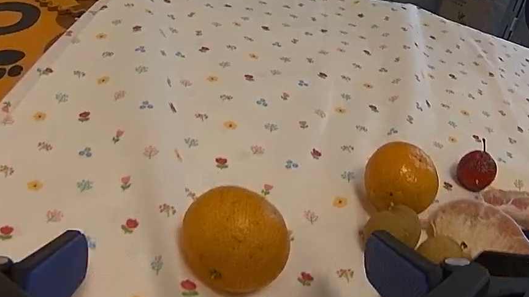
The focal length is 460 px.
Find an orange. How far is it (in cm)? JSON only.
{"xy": [234, 239], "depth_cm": 16.2}
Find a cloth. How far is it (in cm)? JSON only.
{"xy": [200, 79], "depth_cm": 30.3}
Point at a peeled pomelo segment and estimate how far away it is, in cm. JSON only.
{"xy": [472, 222], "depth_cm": 19.1}
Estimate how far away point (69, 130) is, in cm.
23.8
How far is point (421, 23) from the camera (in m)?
0.469
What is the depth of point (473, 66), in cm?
40.0
